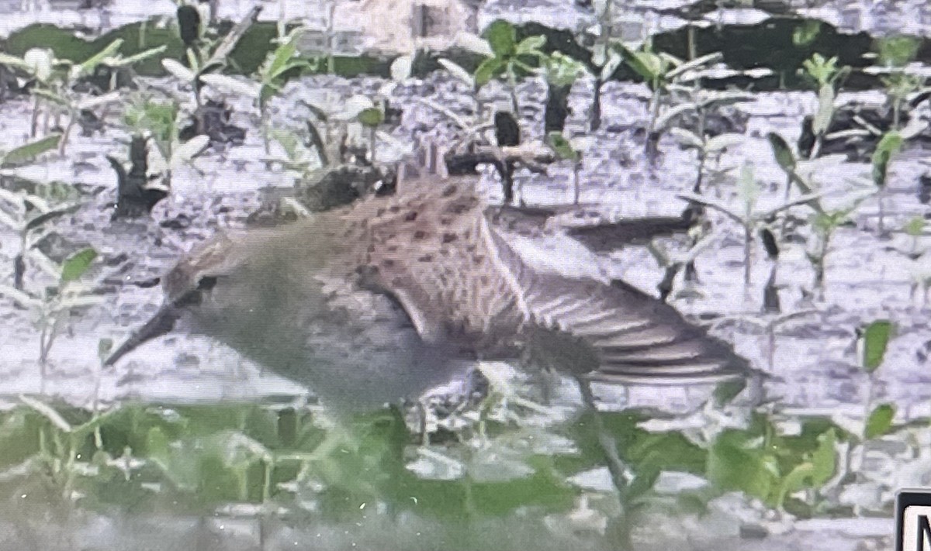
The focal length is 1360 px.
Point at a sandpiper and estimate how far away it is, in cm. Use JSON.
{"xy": [423, 302], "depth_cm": 35.6}
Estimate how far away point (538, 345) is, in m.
0.357
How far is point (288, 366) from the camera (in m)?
0.357
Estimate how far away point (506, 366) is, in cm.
35.7
